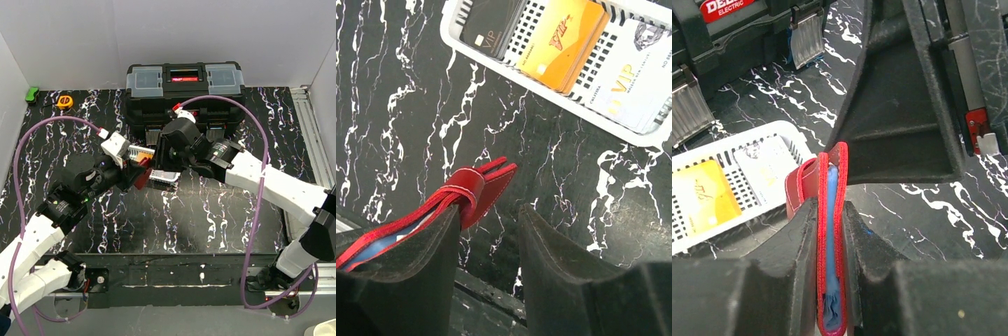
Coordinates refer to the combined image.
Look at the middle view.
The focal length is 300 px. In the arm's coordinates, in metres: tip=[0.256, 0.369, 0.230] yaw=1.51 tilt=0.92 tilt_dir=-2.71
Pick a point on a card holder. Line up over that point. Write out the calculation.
Card holder: pixel (474, 192)
Where the gripper would land: (589, 172)
Offset right in the picture: about -0.008 m
Offset up in the picture: about 0.007 m (measured parallel to the ground, though from here the point appears below the landing spot)
Picture right, in the arm's axes = (cos(yaw), sin(yaw)) = (cos(1.51), sin(1.51)) = (0.061, 0.998)
Picture up, in the arm's axes = (-sin(yaw), cos(yaw)) = (-0.998, 0.061)
Move = offset right * picture right + offset up * picture up = -0.008 * (0.061, 0.998) + 0.007 * (-0.998, 0.061) = (-0.007, -0.008) m
New position = tip + move = (0.256, 0.369) + (-0.007, -0.008) = (0.249, 0.361) m
Distance to move = sqrt((-0.007)^2 + (-0.008)^2) = 0.011 m
Lined up before moving (within 0.02 m)? 0.011 < 0.02, so yes
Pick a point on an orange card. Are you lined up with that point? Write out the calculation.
Orange card: pixel (562, 42)
Where the gripper would land: (589, 172)
Offset right in the picture: about -0.022 m
Offset up in the picture: about 0.134 m
Picture right, in the arm's axes = (cos(yaw), sin(yaw)) = (cos(1.51), sin(1.51)) = (0.061, 0.998)
Picture up, in the arm's axes = (-sin(yaw), cos(yaw)) = (-0.998, 0.061)
Move = offset right * picture right + offset up * picture up = -0.022 * (0.061, 0.998) + 0.134 * (-0.998, 0.061) = (-0.135, -0.014) m
New position = tip + move = (0.256, 0.369) + (-0.135, -0.014) = (0.121, 0.355) m
Distance to move = sqrt((-0.135)^2 + (-0.014)^2) = 0.136 m
Lined up (within 0.02 m)? 0.136 >= 0.02, so no
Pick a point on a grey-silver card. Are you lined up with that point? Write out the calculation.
Grey-silver card: pixel (643, 70)
Where the gripper would land: (589, 172)
Offset right in the picture: about 0.052 m
Offset up in the picture: about 0.097 m
Picture right, in the arm's axes = (cos(yaw), sin(yaw)) = (cos(1.51), sin(1.51)) = (0.061, 0.998)
Picture up, in the arm's axes = (-sin(yaw), cos(yaw)) = (-0.998, 0.061)
Move = offset right * picture right + offset up * picture up = 0.052 * (0.061, 0.998) + 0.097 * (-0.998, 0.061) = (-0.094, 0.058) m
New position = tip + move = (0.256, 0.369) + (-0.094, 0.058) = (0.162, 0.427) m
Distance to move = sqrt((-0.094)^2 + 0.058^2) = 0.110 m
Lined up (within 0.02 m)? 0.110 >= 0.02, so no
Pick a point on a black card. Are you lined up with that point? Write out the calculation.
Black card: pixel (492, 24)
Where the gripper would land: (589, 172)
Offset right in the picture: about -0.105 m
Offset up in the picture: about 0.166 m
Picture right, in the arm's axes = (cos(yaw), sin(yaw)) = (cos(1.51), sin(1.51)) = (0.061, 0.998)
Picture up, in the arm's axes = (-sin(yaw), cos(yaw)) = (-0.998, 0.061)
Move = offset right * picture right + offset up * picture up = -0.105 * (0.061, 0.998) + 0.166 * (-0.998, 0.061) = (-0.172, -0.095) m
New position = tip + move = (0.256, 0.369) + (-0.172, -0.095) = (0.084, 0.274) m
Distance to move = sqrt((-0.172)^2 + (-0.095)^2) = 0.196 m
Lined up (within 0.02 m)? 0.196 >= 0.02, so no
